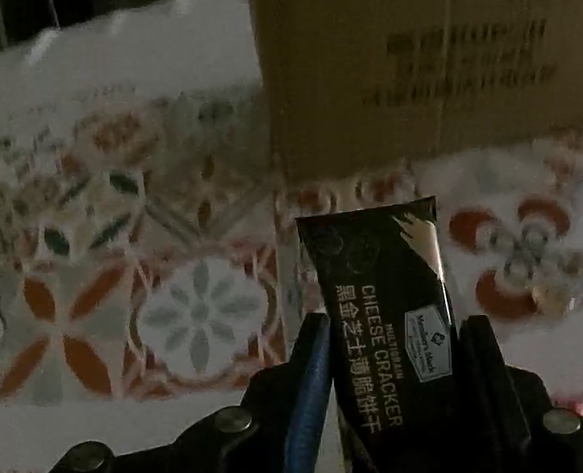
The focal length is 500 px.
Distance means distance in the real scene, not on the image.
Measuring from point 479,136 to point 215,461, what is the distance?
11.34 inches

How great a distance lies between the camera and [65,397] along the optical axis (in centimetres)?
23.4

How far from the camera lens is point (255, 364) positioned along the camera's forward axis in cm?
23.3

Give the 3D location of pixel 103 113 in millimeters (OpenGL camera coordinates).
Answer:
(-178, 109, -429)

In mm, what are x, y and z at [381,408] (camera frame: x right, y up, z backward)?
(19, -39, -106)

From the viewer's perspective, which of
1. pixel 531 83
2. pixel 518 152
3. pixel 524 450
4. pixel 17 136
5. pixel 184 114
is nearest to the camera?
pixel 524 450

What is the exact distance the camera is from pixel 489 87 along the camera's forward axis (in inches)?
10.91

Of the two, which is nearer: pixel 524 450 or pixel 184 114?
pixel 524 450

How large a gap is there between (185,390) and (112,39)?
49.4 centimetres

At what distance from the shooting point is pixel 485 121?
29.7 centimetres

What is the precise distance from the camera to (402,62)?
0.845ft

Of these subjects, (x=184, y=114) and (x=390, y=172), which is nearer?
(x=390, y=172)

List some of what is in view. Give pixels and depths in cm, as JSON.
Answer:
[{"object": "patterned tablecloth", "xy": [80, 237], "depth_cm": 31.7}, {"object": "open cardboard box", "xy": [435, 19], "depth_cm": 23.9}, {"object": "black cheese cracker packet", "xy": [386, 301], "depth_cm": 11.5}]

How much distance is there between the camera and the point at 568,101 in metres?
0.292

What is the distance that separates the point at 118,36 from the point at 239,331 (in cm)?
47.7

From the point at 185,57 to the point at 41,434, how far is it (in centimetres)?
38.6

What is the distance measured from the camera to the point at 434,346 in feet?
0.357

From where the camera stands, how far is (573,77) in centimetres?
27.8
